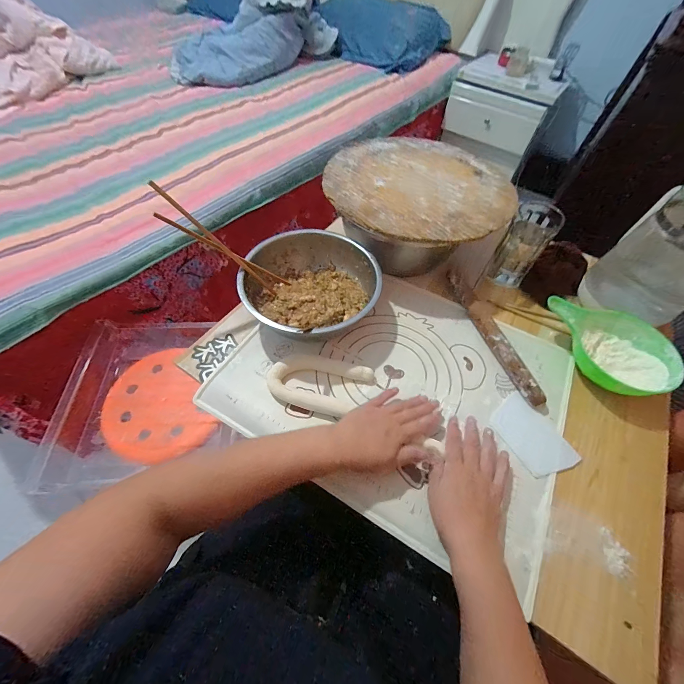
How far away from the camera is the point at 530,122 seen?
53.93 inches

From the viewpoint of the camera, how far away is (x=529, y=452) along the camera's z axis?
0.429 metres

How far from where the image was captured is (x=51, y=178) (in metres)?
0.793

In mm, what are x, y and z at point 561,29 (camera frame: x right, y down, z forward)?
(1030, -1469, 1422)

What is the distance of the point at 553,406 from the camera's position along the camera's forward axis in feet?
1.534

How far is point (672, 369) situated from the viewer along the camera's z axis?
0.459 metres

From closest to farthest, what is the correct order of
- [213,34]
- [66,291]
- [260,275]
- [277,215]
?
[260,275] < [66,291] < [277,215] < [213,34]

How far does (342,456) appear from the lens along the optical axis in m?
0.351

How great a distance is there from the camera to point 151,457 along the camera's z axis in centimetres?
63.2

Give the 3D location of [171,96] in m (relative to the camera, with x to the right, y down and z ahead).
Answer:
(-0.630, -0.905, 1.116)

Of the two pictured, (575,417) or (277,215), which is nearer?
(575,417)

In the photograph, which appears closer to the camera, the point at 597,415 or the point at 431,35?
the point at 597,415

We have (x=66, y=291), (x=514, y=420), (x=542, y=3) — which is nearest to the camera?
(x=514, y=420)

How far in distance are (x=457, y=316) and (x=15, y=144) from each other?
4.213ft

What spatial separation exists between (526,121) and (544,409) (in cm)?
152.6

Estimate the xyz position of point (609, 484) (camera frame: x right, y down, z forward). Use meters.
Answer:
(0.367, 0.196, 0.415)

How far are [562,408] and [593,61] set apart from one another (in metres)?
1.820

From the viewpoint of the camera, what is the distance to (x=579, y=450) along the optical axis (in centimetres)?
44.4

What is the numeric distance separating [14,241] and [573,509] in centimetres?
111.3

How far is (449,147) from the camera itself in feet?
2.208

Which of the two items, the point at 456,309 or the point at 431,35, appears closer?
the point at 456,309

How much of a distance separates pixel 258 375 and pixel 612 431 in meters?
0.546

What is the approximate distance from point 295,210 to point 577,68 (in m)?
1.544
